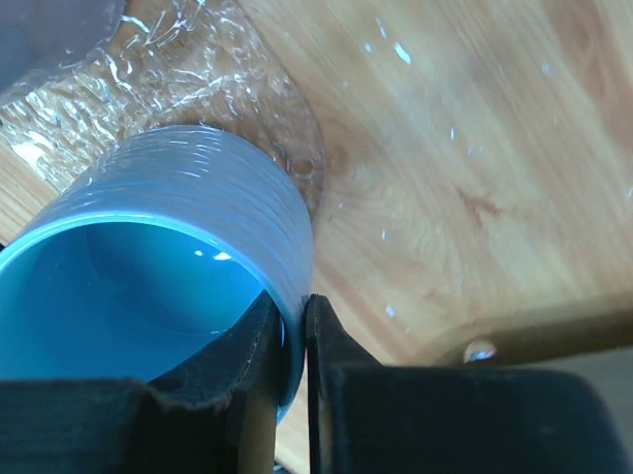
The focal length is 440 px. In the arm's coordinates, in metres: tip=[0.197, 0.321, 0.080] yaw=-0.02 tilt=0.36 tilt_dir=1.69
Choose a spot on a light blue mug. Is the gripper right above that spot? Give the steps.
Light blue mug: at (138, 265)
Where the gripper would land: (308, 216)
Offset right in the picture ≈ -0.065 m
Offset up in the picture ≈ -0.003 m
Picture right, in the arm's axes = (cos(yaw), sin(yaw)) = (cos(-0.02), sin(-0.02)) = (1.000, -0.020)
Picture up, in the arm's axes = (-sin(yaw), cos(yaw)) = (0.020, 1.000)
Move = offset right * picture right + offset up * picture up = -0.065 * (1.000, -0.020) + (-0.003) * (0.020, 1.000) = (-0.065, -0.002) m
New position = tip + move = (0.197, 0.321) + (-0.065, -0.002) = (0.132, 0.319) m
Length of the move = sqrt((-0.065)^2 + (-0.002)^2) = 0.065 m
Lined up (within 0.02 m)? 0.065 >= 0.02, so no
